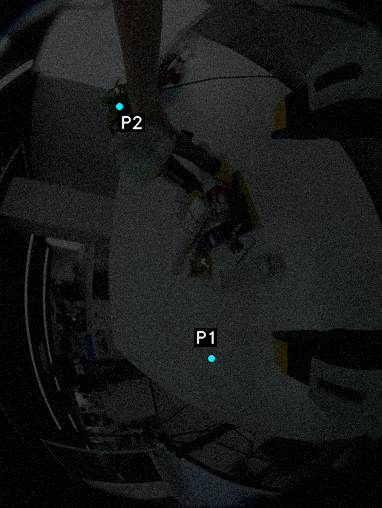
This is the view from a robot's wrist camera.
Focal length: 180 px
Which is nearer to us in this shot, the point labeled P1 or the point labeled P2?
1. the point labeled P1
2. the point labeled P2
1.
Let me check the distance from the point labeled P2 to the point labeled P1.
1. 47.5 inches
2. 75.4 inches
1.
